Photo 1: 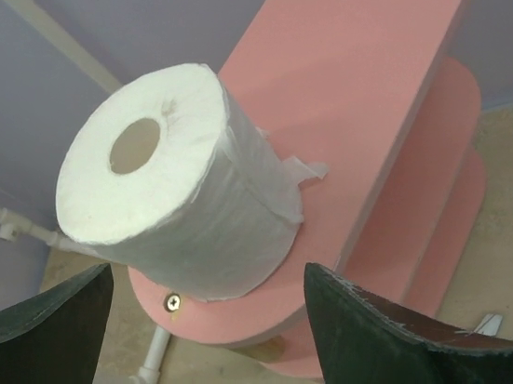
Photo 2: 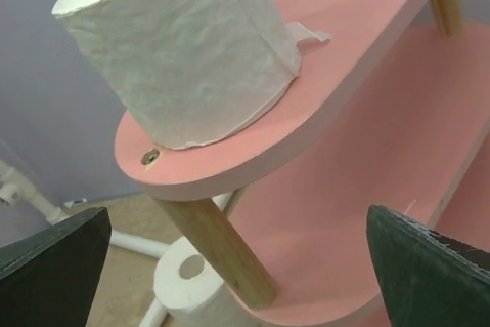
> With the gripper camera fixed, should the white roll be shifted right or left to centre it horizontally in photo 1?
right
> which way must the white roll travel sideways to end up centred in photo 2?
right
